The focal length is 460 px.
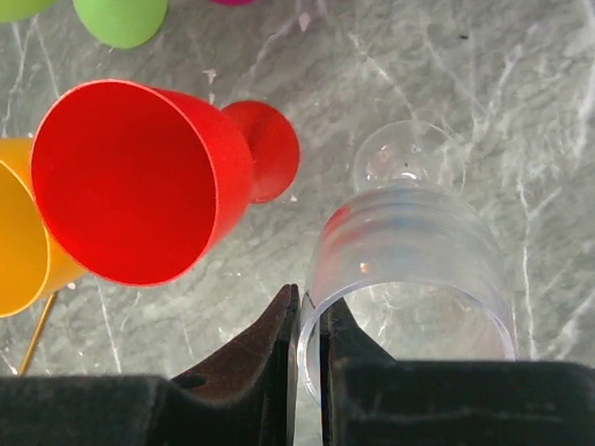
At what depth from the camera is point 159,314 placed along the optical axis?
0.403 metres

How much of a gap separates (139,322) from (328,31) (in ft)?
0.944

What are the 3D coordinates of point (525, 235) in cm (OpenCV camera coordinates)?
(16.3, 0.9, 31.3)

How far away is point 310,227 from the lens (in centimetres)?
35.0

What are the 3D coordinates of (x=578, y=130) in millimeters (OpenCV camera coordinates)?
(185, -62, 289)

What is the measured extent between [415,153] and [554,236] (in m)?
0.115

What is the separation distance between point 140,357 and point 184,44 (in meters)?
0.271

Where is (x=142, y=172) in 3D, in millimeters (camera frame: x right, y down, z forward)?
(-81, -26, 245)

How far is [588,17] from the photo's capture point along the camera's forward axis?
27.2 centimetres

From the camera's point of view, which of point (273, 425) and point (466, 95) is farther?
point (466, 95)

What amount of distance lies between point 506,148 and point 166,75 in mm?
249

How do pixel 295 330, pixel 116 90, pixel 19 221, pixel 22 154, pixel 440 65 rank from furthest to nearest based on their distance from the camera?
pixel 440 65 > pixel 19 221 > pixel 22 154 > pixel 116 90 > pixel 295 330

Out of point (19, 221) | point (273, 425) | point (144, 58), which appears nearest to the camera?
point (273, 425)

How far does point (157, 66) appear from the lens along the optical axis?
347mm

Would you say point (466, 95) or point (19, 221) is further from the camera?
point (466, 95)

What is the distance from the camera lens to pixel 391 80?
0.310 metres

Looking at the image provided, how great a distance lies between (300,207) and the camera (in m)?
0.348

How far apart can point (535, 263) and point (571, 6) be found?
0.169m

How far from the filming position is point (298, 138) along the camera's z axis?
0.335 meters

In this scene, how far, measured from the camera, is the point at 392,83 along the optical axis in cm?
31.0

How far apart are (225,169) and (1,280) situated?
0.146 metres

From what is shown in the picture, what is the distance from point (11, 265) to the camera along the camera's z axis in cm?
25.6

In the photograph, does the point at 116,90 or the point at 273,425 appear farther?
the point at 116,90
